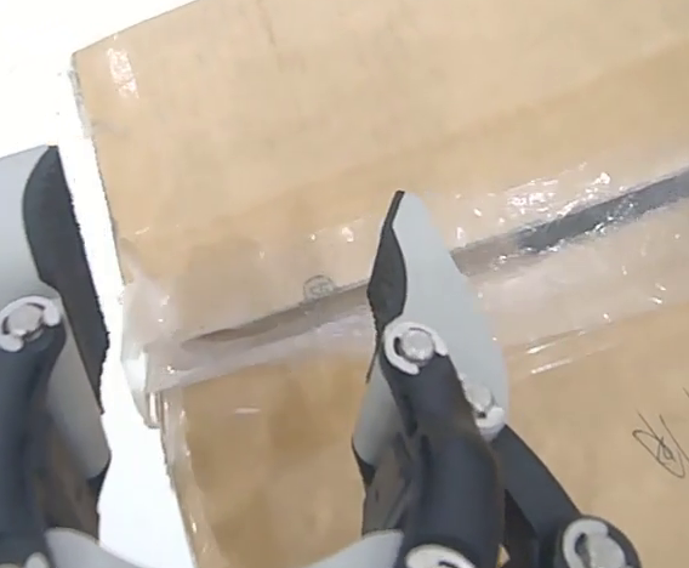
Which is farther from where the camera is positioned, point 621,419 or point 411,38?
point 411,38

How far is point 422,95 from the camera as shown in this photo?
0.620ft

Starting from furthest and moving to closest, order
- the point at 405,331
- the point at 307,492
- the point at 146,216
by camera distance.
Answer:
the point at 146,216 > the point at 307,492 > the point at 405,331

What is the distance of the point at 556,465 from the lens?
168 mm

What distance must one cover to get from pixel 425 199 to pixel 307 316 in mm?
50

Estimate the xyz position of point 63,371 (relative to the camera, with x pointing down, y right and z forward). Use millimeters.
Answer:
(13, -40, 80)

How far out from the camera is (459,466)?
0.261 ft

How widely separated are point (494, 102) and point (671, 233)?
6.1 cm

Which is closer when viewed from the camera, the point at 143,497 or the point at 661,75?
the point at 661,75

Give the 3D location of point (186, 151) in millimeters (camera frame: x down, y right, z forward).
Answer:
(-45, -53, 188)

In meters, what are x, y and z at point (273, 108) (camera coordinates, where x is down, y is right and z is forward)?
(-0.059, -0.023, 0.190)

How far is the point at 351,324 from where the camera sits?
0.174 m

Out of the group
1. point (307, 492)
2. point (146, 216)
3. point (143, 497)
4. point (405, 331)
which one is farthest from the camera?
point (143, 497)

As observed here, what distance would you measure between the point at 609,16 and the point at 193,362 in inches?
6.68

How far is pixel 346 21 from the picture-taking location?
0.635 feet

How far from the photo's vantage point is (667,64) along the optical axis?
7.34 inches

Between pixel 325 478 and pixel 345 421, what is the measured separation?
0.016m

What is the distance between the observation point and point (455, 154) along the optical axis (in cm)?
18.5

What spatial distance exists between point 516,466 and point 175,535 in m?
0.291

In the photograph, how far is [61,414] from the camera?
0.079 metres

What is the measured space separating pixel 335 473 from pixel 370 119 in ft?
0.351

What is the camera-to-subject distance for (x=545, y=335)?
0.566 feet

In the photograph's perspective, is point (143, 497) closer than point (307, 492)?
No
